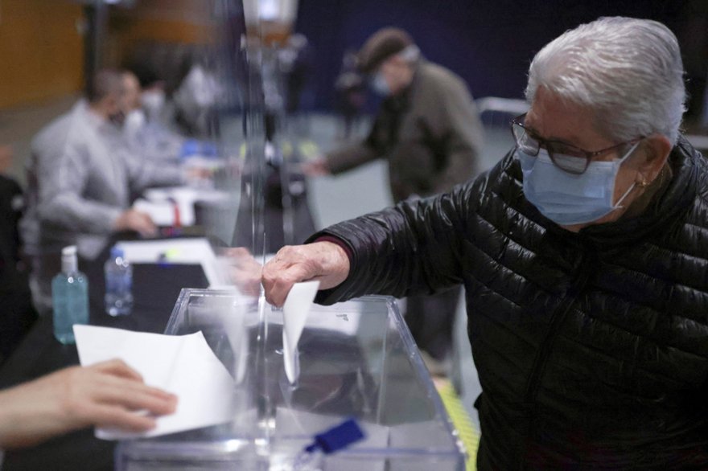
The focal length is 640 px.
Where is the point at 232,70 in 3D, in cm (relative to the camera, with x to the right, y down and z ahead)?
(-25, -34, 131)

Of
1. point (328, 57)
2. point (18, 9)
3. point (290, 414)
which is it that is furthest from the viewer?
point (328, 57)

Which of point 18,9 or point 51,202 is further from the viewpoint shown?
point 18,9

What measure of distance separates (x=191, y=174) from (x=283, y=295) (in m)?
2.59

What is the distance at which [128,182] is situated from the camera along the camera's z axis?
3.17 m

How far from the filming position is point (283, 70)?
7.96 meters

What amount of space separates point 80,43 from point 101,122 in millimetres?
4287

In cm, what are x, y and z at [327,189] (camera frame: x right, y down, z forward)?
(-22, -40, 553)

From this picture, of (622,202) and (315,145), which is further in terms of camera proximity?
(315,145)

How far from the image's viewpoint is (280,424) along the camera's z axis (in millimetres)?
718

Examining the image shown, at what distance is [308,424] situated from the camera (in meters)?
0.71

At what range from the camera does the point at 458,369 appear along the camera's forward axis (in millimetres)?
2777

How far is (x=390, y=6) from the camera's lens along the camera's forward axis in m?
7.21

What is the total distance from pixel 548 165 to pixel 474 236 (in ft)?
0.64

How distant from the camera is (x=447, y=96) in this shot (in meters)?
2.81

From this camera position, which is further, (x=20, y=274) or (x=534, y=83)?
(x=20, y=274)

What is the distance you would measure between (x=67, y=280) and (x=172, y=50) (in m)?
3.67

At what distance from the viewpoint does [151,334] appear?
2.88ft

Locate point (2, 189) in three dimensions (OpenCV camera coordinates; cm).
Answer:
(-114, -15, 208)

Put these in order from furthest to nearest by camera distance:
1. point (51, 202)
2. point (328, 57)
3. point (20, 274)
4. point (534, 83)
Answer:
point (328, 57), point (51, 202), point (20, 274), point (534, 83)

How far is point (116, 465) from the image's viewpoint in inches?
24.0

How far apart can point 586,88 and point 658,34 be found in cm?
13

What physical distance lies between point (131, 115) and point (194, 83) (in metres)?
1.54
